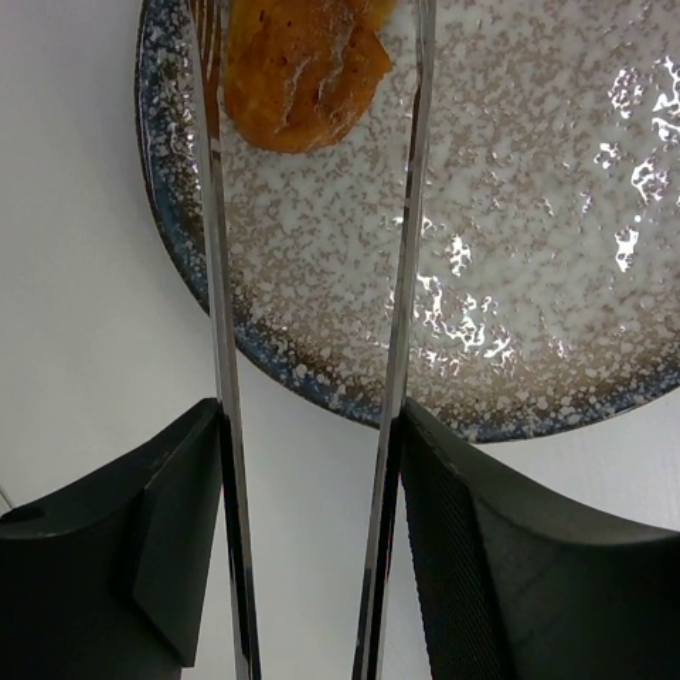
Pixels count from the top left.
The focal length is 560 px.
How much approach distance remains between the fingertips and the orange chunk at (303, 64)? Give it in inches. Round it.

4in

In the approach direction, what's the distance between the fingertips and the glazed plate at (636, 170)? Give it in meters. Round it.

0.12m

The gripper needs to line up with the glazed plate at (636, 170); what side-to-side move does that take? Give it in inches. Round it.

5in to the right

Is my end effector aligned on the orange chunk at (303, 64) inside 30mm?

no

